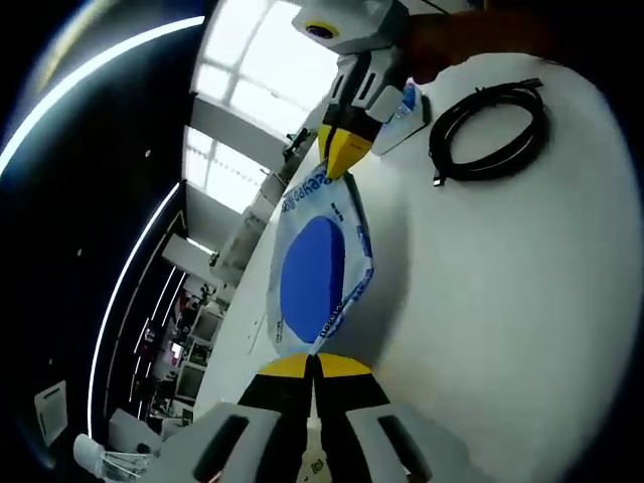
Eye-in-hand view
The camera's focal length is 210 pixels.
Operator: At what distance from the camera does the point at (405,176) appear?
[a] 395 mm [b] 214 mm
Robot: b
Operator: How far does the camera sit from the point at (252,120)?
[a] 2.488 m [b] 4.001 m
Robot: a
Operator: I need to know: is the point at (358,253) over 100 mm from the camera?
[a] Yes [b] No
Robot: a
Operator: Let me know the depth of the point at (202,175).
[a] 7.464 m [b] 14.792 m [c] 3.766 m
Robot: c
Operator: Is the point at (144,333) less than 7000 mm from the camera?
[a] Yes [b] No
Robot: a
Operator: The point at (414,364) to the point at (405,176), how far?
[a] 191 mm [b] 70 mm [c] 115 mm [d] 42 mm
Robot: a
